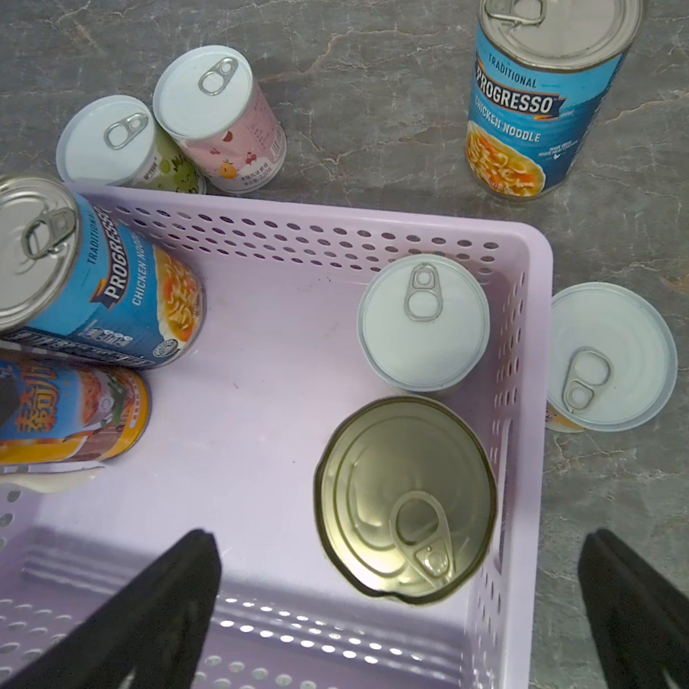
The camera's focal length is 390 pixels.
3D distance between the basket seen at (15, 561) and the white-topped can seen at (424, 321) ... 314 mm
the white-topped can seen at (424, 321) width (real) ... 74 mm
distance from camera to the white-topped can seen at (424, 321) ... 215 mm
